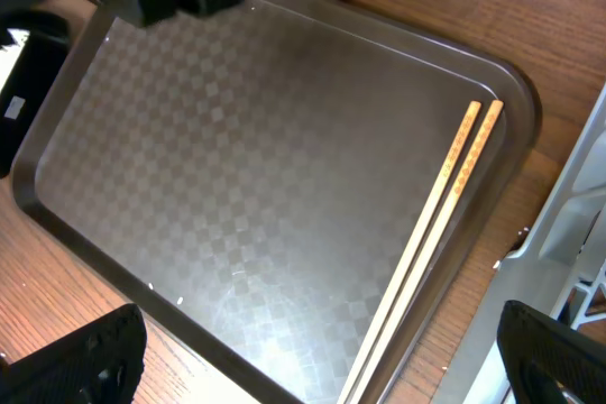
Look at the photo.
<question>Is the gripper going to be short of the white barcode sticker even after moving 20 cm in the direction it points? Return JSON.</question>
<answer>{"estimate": true}</answer>
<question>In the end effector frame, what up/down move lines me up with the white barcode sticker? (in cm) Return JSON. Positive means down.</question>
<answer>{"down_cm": -1.2}</answer>
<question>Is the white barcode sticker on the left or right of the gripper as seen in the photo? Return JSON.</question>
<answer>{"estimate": "left"}</answer>
